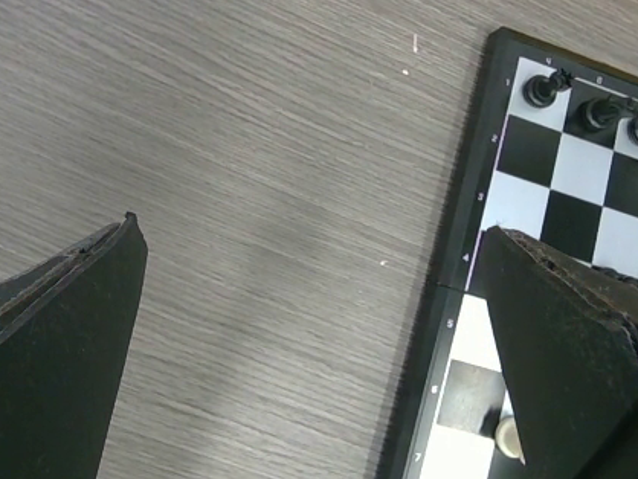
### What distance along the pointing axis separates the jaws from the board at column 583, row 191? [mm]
107

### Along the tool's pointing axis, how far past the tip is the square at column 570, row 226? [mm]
90

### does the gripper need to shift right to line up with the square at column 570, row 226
yes

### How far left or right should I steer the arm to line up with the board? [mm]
137 to the right

